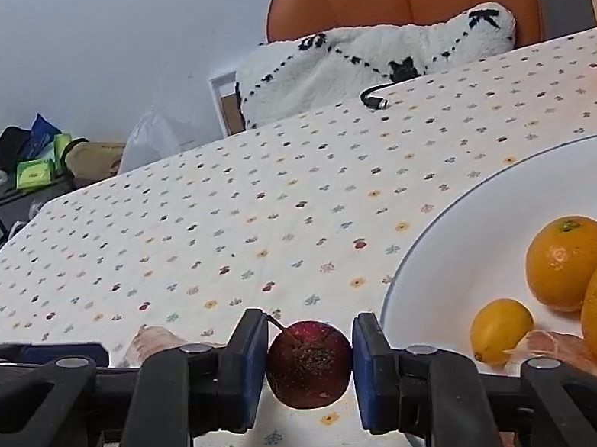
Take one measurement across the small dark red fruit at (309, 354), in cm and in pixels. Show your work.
Physical span ≈ 2.1 cm
Endpoints: (309, 320), (309, 410)
Apparent span = 410 - 320 = 90 px
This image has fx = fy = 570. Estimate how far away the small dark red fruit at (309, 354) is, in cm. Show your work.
Depth = focal length × physical span / apparent span = 570 × 2.1 / 90 = 13.3 cm
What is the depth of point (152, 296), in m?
0.35
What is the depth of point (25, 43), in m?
1.77
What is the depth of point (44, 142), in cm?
184.8
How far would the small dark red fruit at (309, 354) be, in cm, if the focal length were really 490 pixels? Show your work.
Depth = focal length × physical span / apparent span = 490 × 2.1 / 90 = 11.4 cm
